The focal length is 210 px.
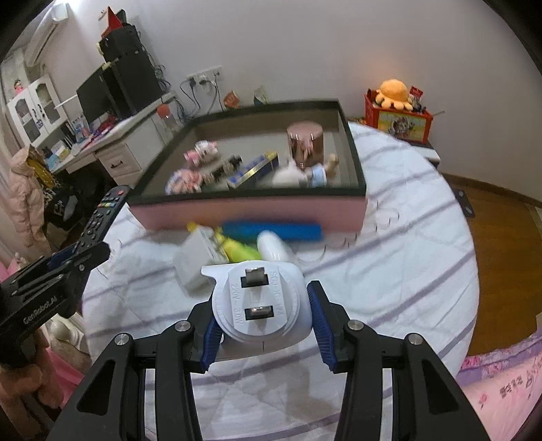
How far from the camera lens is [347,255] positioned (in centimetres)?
19.1

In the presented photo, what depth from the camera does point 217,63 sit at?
37.28 inches

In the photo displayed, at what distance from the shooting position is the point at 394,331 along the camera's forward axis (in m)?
0.134

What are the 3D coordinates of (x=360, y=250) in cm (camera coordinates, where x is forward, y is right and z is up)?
(19.1, 8.7, -2.8)

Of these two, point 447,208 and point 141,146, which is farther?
point 141,146

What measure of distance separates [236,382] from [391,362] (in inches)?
4.93

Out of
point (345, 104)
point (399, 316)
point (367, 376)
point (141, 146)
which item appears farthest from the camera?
point (345, 104)

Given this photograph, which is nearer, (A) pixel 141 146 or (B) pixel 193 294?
(B) pixel 193 294

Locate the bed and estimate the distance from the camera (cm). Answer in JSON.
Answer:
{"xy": [408, 272], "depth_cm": 16.4}

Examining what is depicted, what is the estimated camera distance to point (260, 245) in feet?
0.586

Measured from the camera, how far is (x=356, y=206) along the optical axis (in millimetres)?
182

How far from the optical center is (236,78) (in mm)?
1016

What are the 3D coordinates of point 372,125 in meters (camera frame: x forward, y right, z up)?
(0.868, 0.489, 0.465)

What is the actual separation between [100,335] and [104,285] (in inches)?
2.89

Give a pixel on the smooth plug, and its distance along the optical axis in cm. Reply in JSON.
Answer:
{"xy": [262, 303], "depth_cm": 7.8}

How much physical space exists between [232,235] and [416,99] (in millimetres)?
1203

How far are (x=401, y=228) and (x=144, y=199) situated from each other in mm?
295

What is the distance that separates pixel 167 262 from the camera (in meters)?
0.223

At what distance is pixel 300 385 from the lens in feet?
0.400
